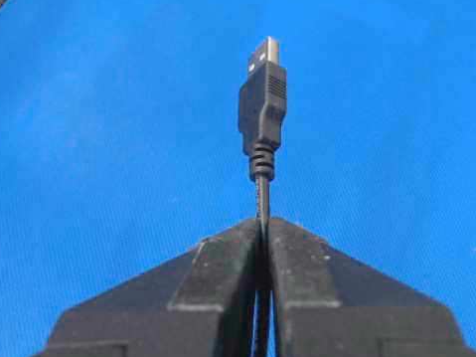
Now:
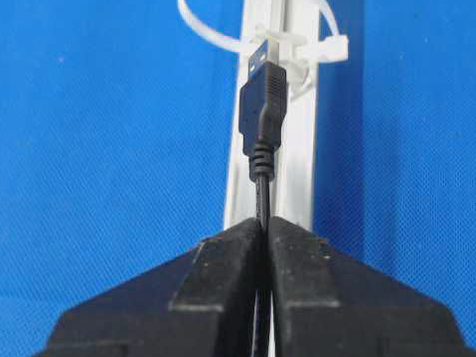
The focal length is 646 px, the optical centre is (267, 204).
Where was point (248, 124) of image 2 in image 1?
moved
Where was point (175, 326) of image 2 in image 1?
on the gripper
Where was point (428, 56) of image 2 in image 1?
out of view
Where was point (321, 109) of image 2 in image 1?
out of view
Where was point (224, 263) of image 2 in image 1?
on the gripper
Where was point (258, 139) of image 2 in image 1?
moved
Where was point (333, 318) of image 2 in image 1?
on the gripper
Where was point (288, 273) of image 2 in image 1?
on the gripper
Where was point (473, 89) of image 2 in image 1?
out of view
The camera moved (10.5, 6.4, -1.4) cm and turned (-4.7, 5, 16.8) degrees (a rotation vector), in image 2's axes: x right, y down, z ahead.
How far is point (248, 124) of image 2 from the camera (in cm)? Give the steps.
Same point in image 1: it moved, so can't triangulate
Depth ≈ 15.8 cm
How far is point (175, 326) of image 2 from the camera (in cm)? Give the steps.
Same point in image 1: it moves with the camera, so can't triangulate
Depth ≈ 8.7 cm
